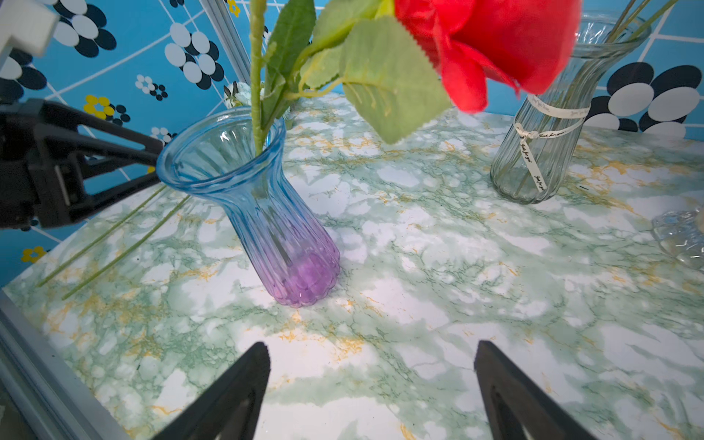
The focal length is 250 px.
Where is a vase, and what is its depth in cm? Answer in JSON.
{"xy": [209, 165], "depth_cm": 22.5}
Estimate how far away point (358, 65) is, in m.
0.097
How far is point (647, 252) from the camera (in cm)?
33.2
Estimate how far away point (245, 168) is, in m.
0.174
